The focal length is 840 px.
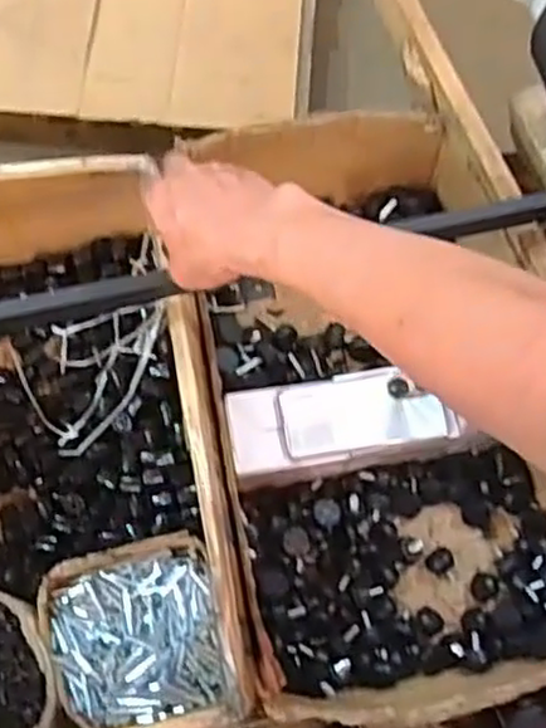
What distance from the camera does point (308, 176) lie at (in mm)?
938

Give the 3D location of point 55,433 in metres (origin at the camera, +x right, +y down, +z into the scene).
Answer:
(-0.222, 0.071, 0.850)

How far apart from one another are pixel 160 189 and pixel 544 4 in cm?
64.1

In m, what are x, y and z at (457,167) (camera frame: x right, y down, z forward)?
(0.199, -0.212, 0.912)

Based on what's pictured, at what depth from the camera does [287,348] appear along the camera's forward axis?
2.952 ft

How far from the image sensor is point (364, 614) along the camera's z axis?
0.796m

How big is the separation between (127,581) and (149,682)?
0.303 ft

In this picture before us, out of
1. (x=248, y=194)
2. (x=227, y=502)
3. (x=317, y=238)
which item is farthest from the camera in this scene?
(x=227, y=502)

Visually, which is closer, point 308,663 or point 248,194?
point 248,194

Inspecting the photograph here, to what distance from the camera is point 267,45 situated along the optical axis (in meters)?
1.850

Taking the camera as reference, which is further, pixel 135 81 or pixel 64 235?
pixel 135 81

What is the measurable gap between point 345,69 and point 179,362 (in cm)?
142.7

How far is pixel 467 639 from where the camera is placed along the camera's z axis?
0.792 metres

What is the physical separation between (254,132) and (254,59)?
1041 millimetres

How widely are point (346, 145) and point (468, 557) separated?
455 millimetres

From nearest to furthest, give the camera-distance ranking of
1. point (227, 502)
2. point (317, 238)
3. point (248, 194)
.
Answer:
point (317, 238) → point (248, 194) → point (227, 502)

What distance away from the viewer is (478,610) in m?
0.798

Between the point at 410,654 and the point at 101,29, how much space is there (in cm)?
155.2

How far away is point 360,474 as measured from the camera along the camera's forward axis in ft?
2.798

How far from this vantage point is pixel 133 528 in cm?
80.5

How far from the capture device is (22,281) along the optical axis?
0.919 meters

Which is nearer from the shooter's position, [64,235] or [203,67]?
[64,235]

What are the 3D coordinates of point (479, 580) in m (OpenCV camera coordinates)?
(0.199, 0.209, 0.804)
